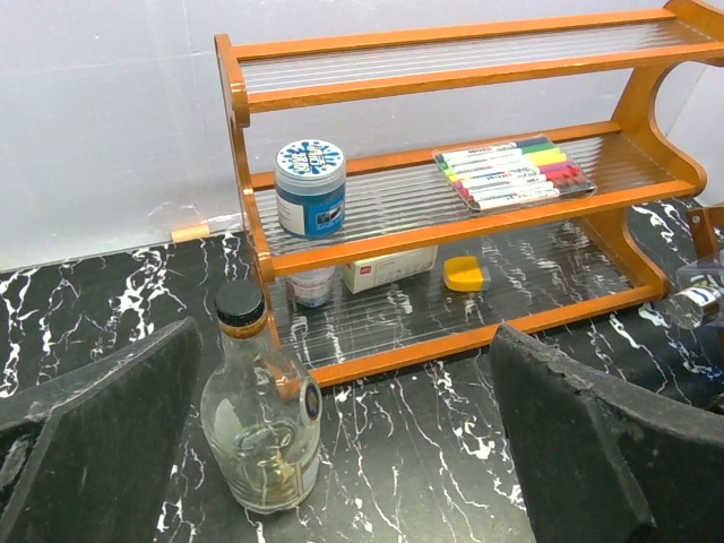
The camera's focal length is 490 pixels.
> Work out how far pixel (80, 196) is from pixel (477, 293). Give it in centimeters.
The distance is about 51.7 cm.
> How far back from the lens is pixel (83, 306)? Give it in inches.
It's roughly 22.8 in from the lens.
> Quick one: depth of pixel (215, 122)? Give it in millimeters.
Looks like 601 mm.
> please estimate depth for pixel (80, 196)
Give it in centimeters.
Estimated at 60.5 cm.
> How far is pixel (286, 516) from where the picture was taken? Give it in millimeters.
Estimated at 433 mm.
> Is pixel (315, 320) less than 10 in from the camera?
no
